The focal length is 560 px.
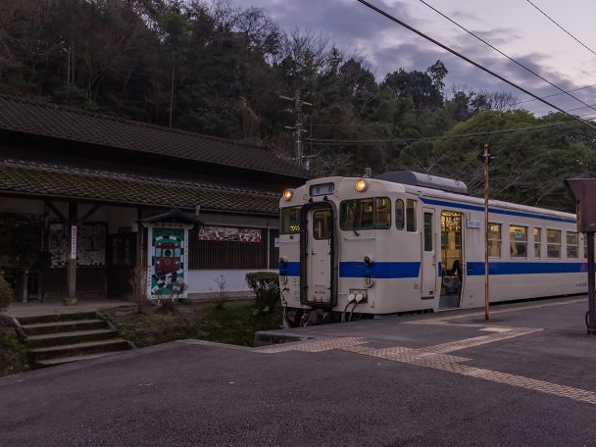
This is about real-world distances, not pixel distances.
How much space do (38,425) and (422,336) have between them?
579cm

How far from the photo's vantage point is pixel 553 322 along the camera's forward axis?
428 inches

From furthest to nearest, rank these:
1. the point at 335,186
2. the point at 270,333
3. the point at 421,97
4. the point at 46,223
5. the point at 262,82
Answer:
the point at 421,97
the point at 262,82
the point at 46,223
the point at 335,186
the point at 270,333

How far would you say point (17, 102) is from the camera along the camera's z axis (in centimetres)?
1809

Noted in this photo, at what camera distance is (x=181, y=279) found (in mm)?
15975

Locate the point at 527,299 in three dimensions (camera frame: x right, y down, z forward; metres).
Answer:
(6.41, 2.12, 15.64)

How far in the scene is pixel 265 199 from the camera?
20150 mm

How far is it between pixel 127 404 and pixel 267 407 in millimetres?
1379

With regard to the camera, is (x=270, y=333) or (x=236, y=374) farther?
(x=270, y=333)

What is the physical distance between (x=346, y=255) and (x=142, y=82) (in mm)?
33753

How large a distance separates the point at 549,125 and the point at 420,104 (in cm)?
3765

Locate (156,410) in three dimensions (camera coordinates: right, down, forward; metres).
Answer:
(-1.29, 1.69, 5.07)

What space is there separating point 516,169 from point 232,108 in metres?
19.2

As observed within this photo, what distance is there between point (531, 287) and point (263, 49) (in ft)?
134

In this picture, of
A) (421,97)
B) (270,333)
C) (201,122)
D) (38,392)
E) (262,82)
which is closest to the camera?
(38,392)

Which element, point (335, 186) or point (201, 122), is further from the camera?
point (201, 122)

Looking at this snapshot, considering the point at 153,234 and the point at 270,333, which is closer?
the point at 270,333

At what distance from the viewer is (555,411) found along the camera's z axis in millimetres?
4965

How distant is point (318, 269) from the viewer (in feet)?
38.0

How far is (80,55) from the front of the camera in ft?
121

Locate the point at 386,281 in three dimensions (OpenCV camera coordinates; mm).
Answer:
(1682, 1106, 10611)

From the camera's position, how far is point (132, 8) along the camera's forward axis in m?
42.5

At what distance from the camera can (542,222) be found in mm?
15740
